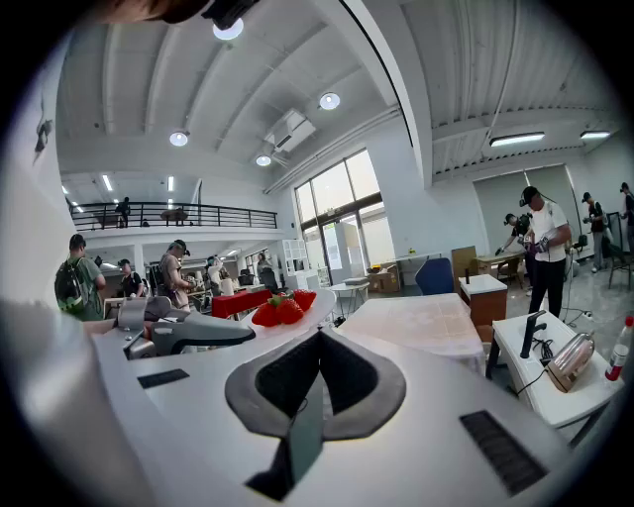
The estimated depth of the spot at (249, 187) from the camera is 562 cm.
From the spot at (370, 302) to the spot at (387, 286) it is 271 cm.
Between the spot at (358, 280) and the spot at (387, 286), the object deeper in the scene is the spot at (387, 286).
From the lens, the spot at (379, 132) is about 355 cm away.
